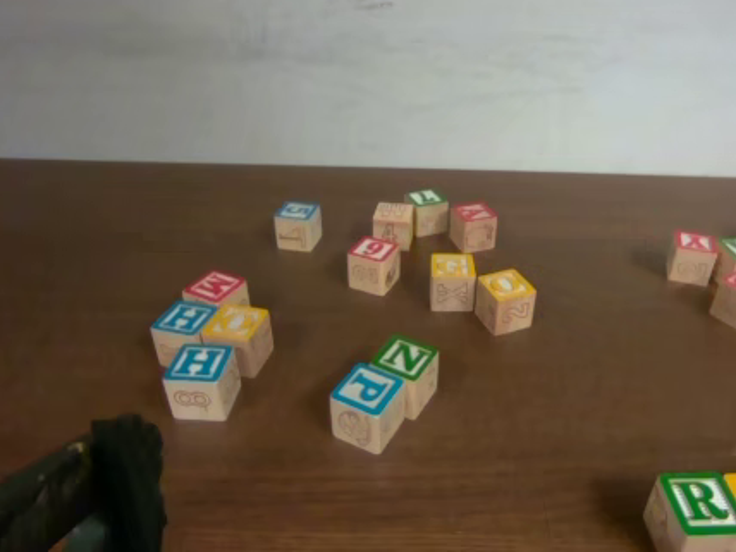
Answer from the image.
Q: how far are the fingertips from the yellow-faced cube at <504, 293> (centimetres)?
Roughly 28.5 centimetres.
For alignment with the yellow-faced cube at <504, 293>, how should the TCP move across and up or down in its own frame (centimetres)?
Right by 4.8 centimetres and down by 12.4 centimetres.
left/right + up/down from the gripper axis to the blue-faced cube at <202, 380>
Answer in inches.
Left by 4.8 inches and down by 4.9 inches.
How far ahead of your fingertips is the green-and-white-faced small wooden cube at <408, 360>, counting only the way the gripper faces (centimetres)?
Roughly 18.3 centimetres.
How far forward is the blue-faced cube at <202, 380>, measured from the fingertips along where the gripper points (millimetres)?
Roughly 162 millimetres.
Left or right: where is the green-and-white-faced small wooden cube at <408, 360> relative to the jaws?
Left.
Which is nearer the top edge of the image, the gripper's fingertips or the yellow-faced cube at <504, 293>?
The yellow-faced cube at <504, 293>.
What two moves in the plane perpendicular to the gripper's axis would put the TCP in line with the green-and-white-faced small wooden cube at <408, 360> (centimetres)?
Left by 1.4 centimetres and down by 12.5 centimetres.
